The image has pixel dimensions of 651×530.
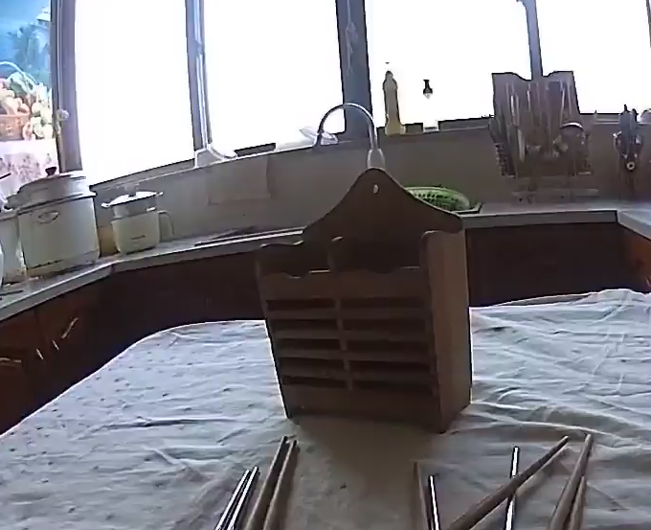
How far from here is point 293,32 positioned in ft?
6.85

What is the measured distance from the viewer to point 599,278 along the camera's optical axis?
1.27 m

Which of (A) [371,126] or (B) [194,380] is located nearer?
(B) [194,380]

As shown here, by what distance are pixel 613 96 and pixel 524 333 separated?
1649 millimetres

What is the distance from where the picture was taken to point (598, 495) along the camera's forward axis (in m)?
0.26

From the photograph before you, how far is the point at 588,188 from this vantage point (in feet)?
5.28

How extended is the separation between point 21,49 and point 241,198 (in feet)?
3.93

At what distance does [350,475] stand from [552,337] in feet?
0.91

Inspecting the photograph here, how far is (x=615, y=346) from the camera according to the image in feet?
1.56

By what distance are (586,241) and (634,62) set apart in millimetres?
962

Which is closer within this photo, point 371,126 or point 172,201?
point 371,126

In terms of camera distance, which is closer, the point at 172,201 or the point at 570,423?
the point at 570,423

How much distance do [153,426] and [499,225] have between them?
1.05 meters

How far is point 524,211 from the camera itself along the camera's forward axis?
136.3 centimetres

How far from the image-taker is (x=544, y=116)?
1.58m

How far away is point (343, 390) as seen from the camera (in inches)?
16.38

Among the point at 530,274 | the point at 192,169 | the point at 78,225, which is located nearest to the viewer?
the point at 530,274

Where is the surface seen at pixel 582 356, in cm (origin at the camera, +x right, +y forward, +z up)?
(21.8, 46.4, -7.4)

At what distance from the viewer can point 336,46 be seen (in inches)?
81.07

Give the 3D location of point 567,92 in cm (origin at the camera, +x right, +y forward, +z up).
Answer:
(66.5, 156.6, 52.7)

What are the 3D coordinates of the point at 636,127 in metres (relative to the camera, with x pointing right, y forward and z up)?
(0.877, 1.536, 0.442)

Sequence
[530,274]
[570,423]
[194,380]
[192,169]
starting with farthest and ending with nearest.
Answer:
[192,169]
[530,274]
[194,380]
[570,423]

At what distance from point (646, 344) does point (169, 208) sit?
6.243ft
